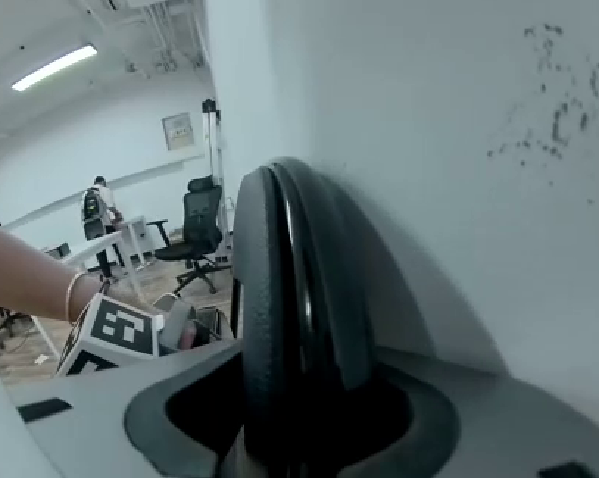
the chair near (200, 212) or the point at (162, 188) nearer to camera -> The chair near (200, 212).
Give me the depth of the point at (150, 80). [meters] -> About 2.864 m.
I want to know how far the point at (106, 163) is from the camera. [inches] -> About 120.3 in.
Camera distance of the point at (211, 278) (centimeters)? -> About 238.7 cm.
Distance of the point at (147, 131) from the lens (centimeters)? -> About 313.9 cm.
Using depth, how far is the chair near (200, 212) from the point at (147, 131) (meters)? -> About 2.325 m.
